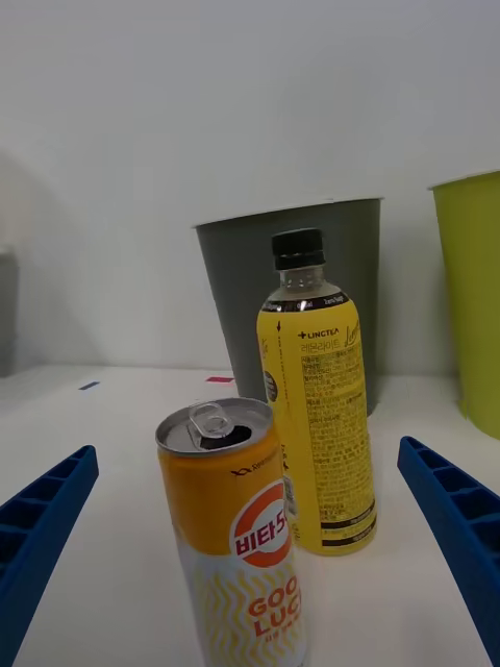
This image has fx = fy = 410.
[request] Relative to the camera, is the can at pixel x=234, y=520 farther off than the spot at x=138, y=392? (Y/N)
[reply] N
